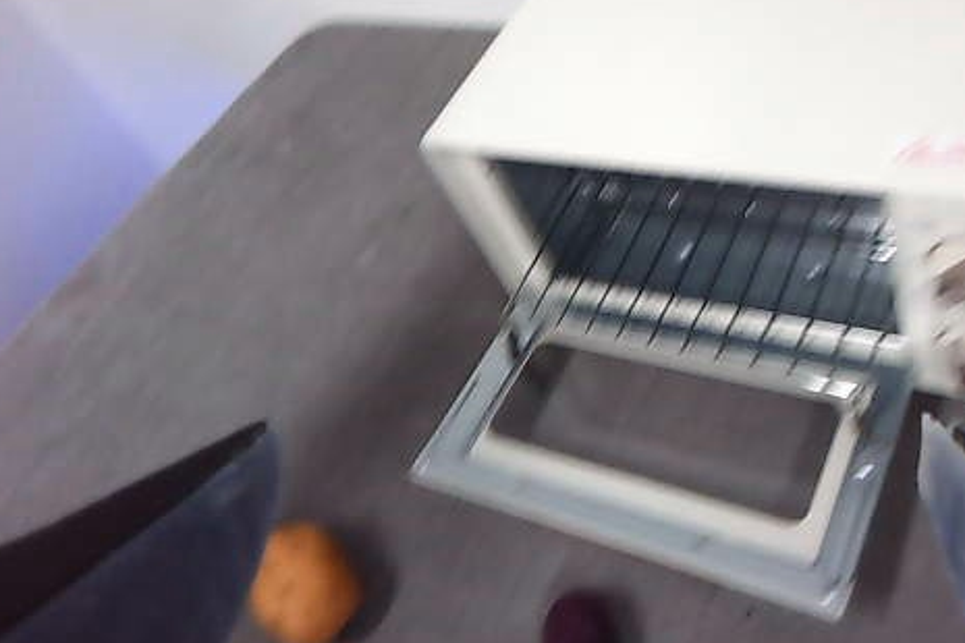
Q: How far forward must the end effector still travel before its fingertips come level with the oven at (x=806, y=61)?
1) 7.8 inches
2) 3.8 inches
3) 1.8 inches
4) 16.4 inches
A: 4
Q: the depth at the eggplant at (x=577, y=637)?
1) 44.1 inches
2) 20.5 inches
A: 2
Q: the move, not forward, that aims the claw at the eggplant at (x=577, y=637)?
1) left: 0.8 inches, then down: 12.2 inches
2) left: 0.8 inches, then up: 12.2 inches
A: 1
Q: Would the gripper have to move left or right to meet the oven at (x=806, y=61)?
1) right
2) left
A: 1
